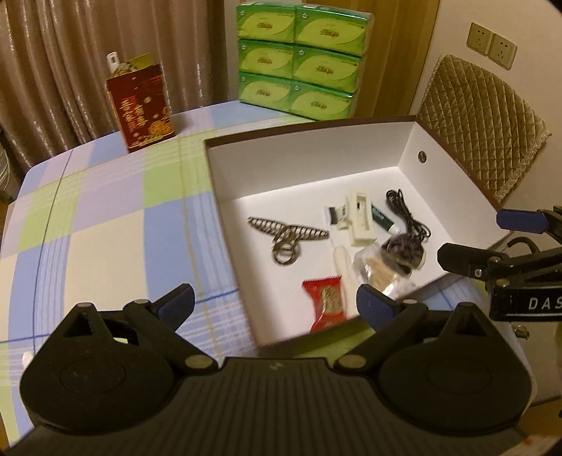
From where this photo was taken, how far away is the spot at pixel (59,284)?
~286 mm
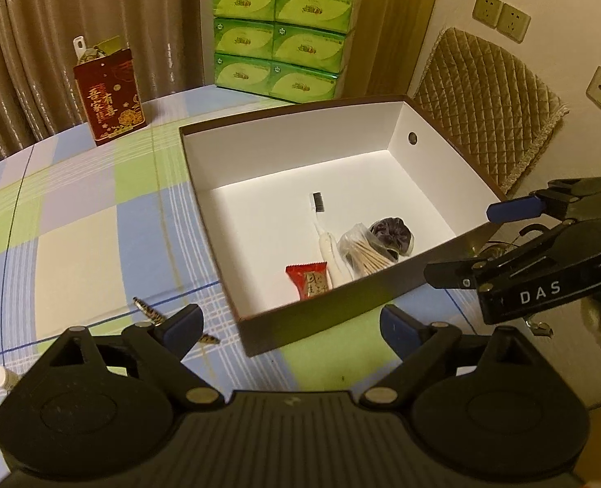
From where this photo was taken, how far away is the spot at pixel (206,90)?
~572 mm
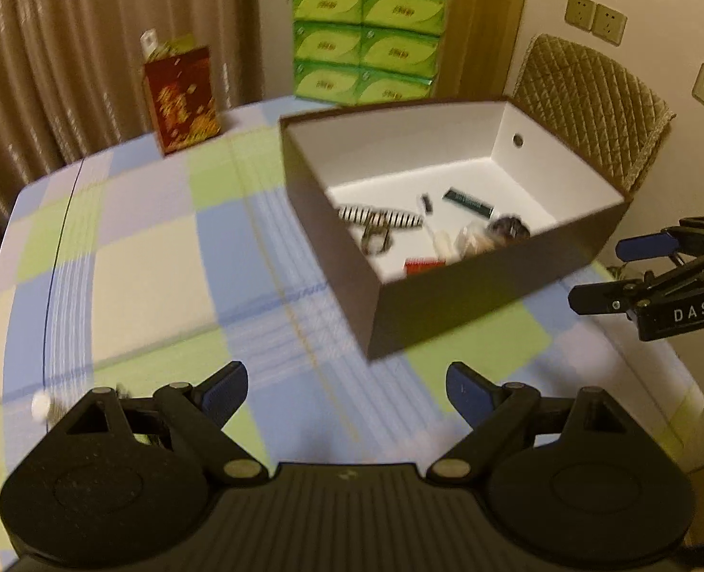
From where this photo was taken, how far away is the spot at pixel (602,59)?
~537 mm
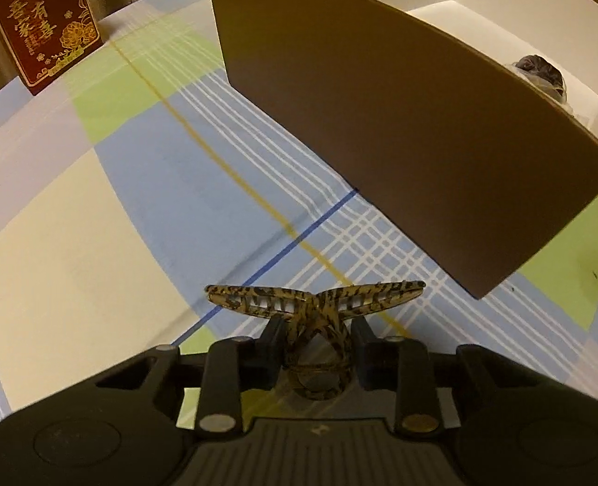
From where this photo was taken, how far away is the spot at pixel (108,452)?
~47 mm
